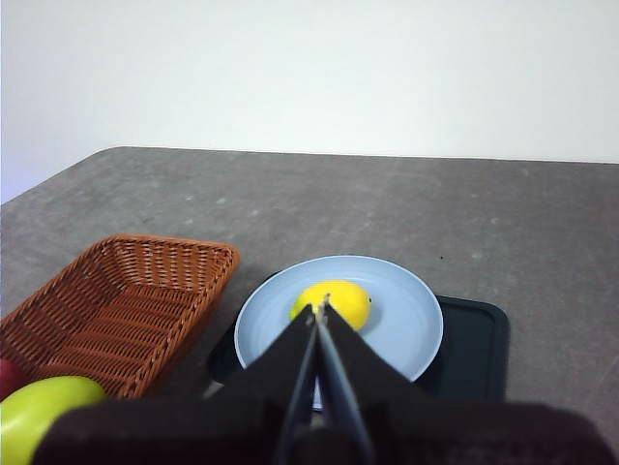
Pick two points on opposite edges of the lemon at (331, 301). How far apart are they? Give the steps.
Physical span ~ 6.8 cm
Edges: (298, 296), (369, 308)
Span in pixels = sqrt((369 - 298)**2 + (308 - 296)**2) = 72 px
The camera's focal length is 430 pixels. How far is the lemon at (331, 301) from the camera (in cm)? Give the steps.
Distance = focal length * physical span / span in pixels = 430 * 6.8 / 72 = 40.6 cm
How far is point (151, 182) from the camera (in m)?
0.809
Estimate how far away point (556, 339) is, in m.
0.404
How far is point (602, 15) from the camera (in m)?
0.566
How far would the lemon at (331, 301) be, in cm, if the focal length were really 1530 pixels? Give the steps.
Distance = focal length * physical span / span in pixels = 1530 * 6.8 / 72 = 144.5 cm
